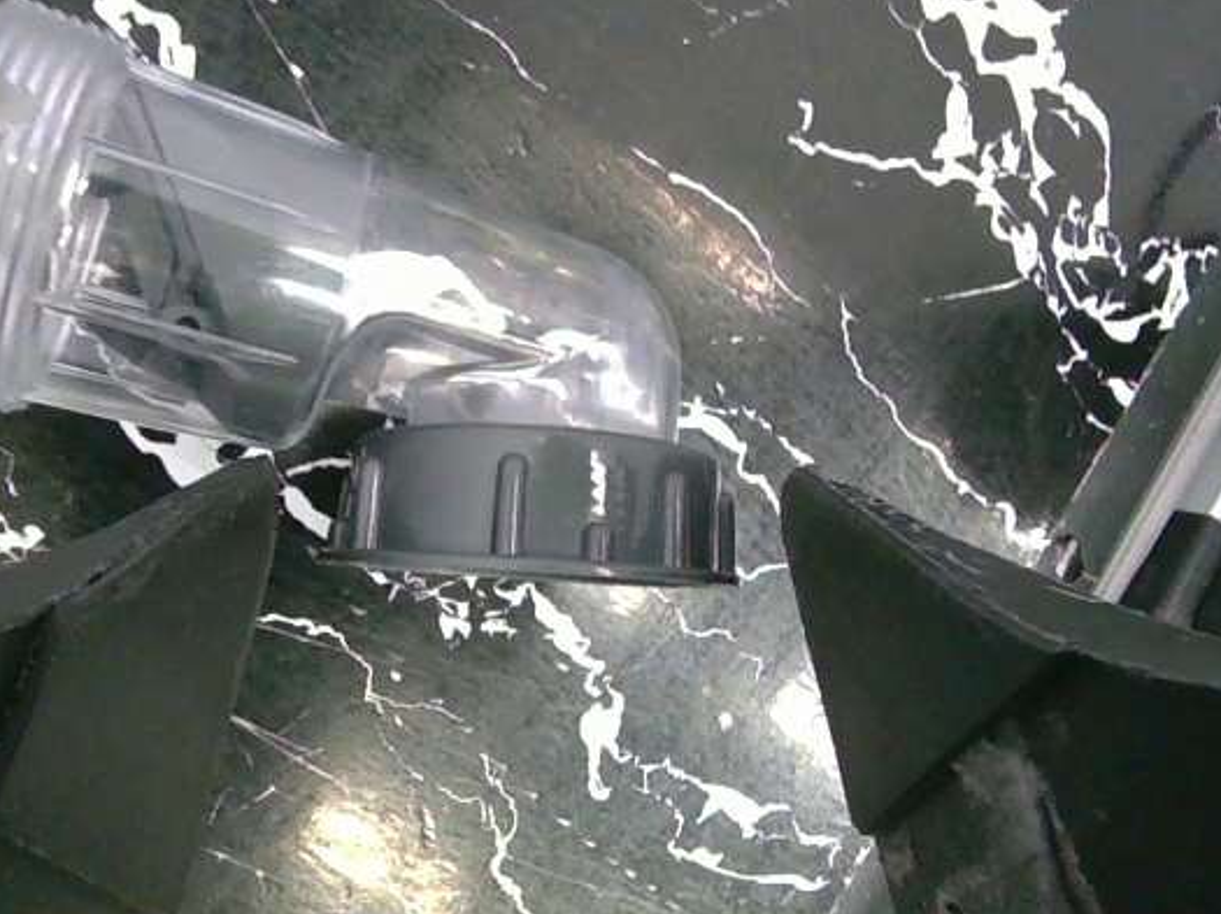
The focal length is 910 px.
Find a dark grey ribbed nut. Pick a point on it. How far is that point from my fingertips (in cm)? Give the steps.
Where the fingertips would meet: at (526, 489), depth ≈ 14.9 cm
Dark grey ribbed nut: at (594, 489), depth ≈ 12.5 cm
Ahead = object depth - fingertip depth = 12.5 - 14.9 = -2.4 cm
Right of the fingertips ≈ 1.0 cm
Down from the fingertips ≈ -0.3 cm
Total distance = sqrt(ahead^2 + right^2 + down^2) = sqrt((-2.4)^2 + 1.0^2 + (-0.3)^2) = 2.6 cm
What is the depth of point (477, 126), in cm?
18.1
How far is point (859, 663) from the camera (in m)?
0.115
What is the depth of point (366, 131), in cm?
17.4
